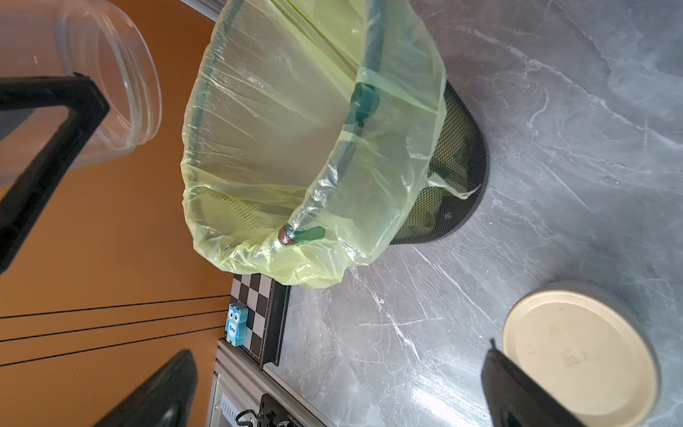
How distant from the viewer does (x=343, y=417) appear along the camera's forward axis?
0.46 m

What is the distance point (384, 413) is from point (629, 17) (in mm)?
510

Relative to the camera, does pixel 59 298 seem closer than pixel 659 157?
No

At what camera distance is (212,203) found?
269 mm

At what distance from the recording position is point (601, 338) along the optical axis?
0.624 feet

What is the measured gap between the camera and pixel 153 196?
601mm

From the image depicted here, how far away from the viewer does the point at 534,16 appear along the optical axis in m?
0.33

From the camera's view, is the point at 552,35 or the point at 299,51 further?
the point at 552,35

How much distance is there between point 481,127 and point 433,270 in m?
0.18

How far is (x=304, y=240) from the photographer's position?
0.17m

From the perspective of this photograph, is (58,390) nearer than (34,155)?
No

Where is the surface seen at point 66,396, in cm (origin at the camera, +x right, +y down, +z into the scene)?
(-50.3, 31.1, 53.4)

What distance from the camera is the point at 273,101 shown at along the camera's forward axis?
320 millimetres

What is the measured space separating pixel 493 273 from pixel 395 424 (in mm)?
234

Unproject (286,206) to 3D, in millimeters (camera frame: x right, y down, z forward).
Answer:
(-61, -8, 320)

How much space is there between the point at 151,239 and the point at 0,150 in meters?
0.56

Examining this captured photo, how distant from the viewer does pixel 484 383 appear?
0.10 m
